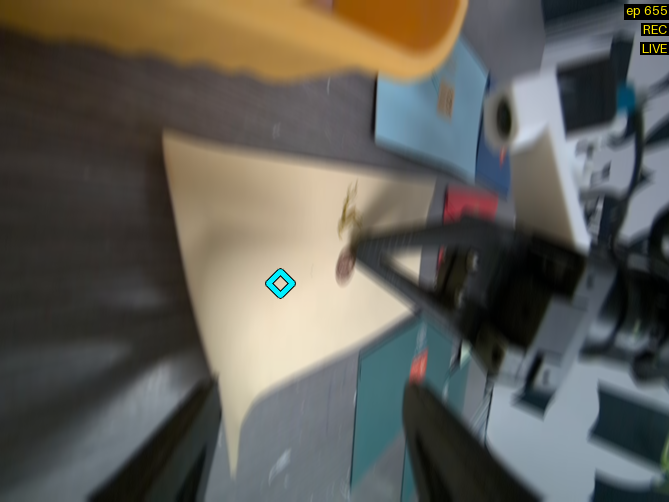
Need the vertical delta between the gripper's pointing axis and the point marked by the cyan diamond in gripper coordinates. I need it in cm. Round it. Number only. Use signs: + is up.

1

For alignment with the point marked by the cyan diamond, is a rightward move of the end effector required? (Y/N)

N

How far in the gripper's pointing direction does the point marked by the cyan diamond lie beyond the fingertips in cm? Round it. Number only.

5

